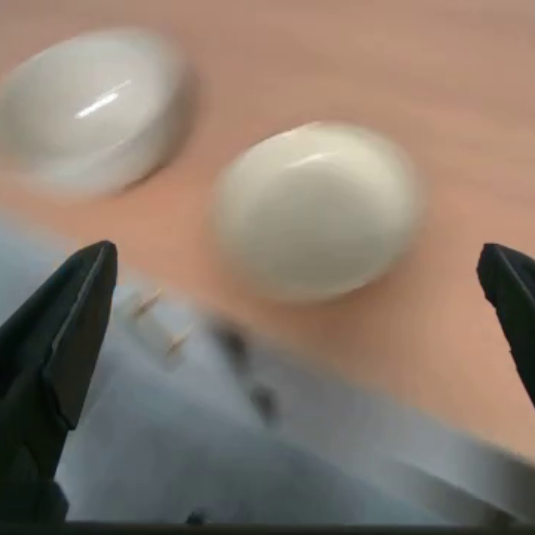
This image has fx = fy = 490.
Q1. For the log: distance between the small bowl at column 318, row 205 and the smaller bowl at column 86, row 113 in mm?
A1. 226 millimetres.

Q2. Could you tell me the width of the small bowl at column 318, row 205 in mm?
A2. 144 millimetres.

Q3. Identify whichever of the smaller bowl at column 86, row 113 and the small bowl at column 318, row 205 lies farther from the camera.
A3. The smaller bowl.

